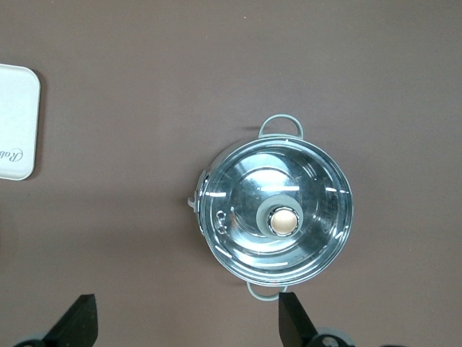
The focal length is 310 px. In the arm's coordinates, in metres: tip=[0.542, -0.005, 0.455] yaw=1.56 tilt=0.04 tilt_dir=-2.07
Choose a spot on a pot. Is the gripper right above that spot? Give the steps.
Pot: pixel (271, 202)
Going straight down, the gripper lands at: (207, 201)
Offset right in the image ≈ 0.097 m
Offset up in the image ≈ 0.005 m
Image right, in the arm's axes = (cos(yaw), sin(yaw)) = (cos(1.56), sin(1.56)) = (0.011, 1.000)
Image up, in the arm's axes = (-sin(yaw), cos(yaw)) = (-1.000, 0.011)
Move = offset right × image right + offset up × image up = 0.097 × (0.011, 1.000) + 0.005 × (-1.000, 0.011) = (-0.004, 0.097) m
Goal = tip + move = (0.542, -0.005) + (-0.004, 0.097) = (0.538, 0.092) m
Distance to move = √((-0.004)² + 0.097²) = 0.097 m
Lined up (within 0.02 m)? 0.097 ≥ 0.02, so no
